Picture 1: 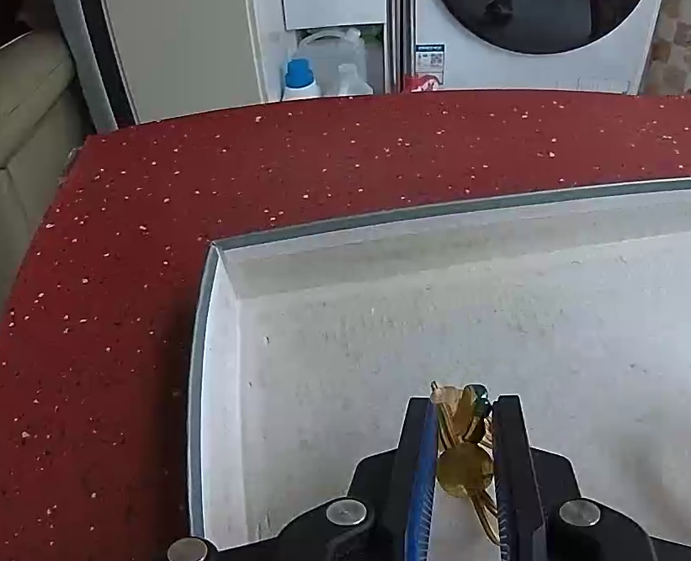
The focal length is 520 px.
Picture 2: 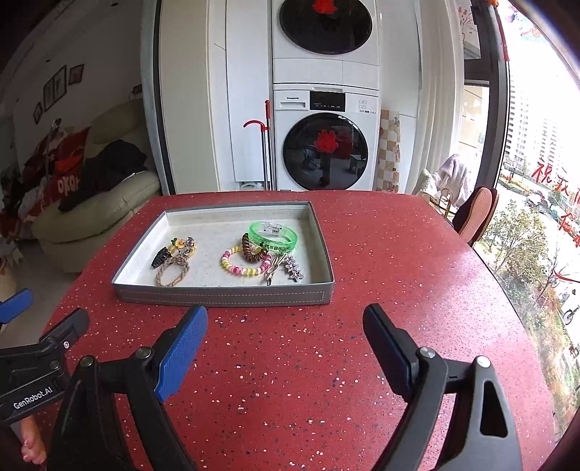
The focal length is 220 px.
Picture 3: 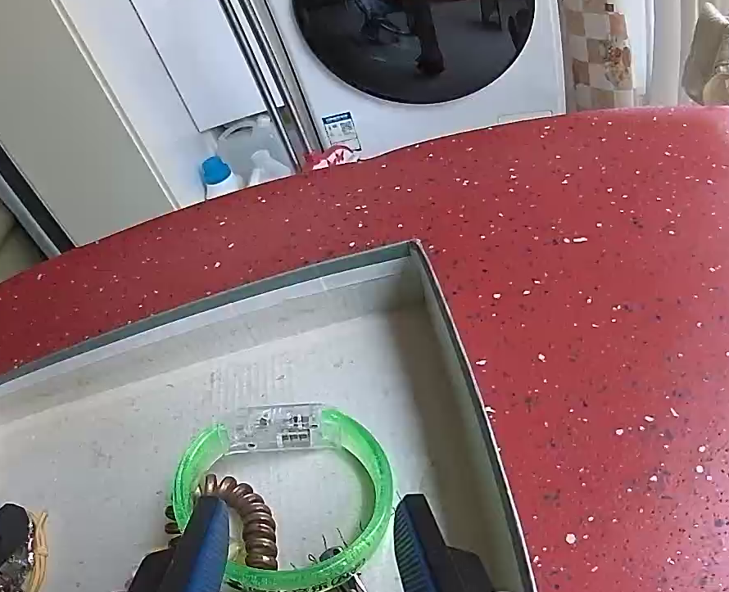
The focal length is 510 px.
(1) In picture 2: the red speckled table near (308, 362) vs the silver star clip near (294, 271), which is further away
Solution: the silver star clip
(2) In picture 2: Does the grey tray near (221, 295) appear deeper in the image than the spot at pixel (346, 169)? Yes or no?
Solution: no
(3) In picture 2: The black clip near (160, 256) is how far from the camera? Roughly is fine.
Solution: 0.31 metres
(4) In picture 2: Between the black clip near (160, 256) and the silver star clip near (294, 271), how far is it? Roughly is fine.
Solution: 0.21 metres
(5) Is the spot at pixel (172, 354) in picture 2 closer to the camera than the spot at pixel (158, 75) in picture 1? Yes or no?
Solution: yes
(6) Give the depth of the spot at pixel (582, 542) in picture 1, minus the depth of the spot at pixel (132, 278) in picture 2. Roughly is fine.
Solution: -0.21 metres
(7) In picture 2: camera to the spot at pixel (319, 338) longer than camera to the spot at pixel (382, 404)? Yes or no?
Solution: yes
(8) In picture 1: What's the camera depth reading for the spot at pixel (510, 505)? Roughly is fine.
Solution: 0.08 metres
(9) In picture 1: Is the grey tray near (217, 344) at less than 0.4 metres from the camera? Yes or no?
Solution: yes
